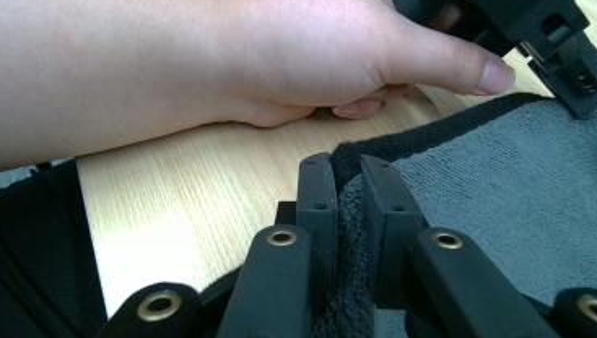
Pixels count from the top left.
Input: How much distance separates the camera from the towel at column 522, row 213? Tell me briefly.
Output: Roughly 16.4 cm.
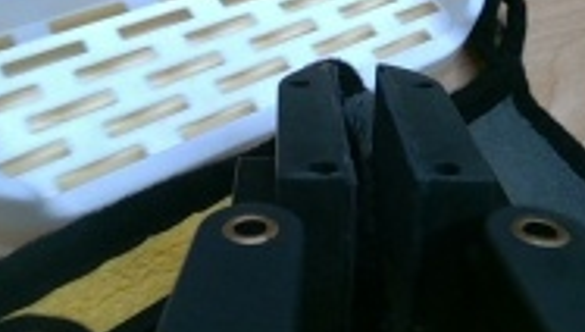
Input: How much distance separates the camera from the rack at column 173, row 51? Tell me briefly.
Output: Roughly 18.2 cm.
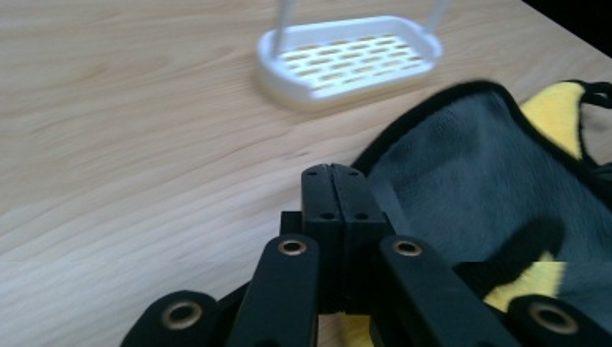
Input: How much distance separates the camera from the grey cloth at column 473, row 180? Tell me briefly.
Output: Roughly 23.8 cm.
